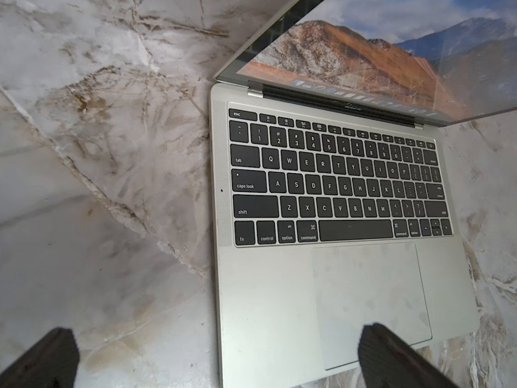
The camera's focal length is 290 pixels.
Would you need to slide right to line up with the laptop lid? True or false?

True.

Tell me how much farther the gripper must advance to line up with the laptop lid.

About 119 mm.

